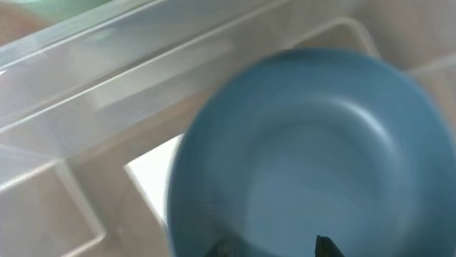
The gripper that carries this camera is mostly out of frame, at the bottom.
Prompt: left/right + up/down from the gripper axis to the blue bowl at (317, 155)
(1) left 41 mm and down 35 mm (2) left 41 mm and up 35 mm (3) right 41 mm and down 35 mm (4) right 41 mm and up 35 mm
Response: 3

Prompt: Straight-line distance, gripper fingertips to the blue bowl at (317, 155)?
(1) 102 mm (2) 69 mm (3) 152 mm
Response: 3

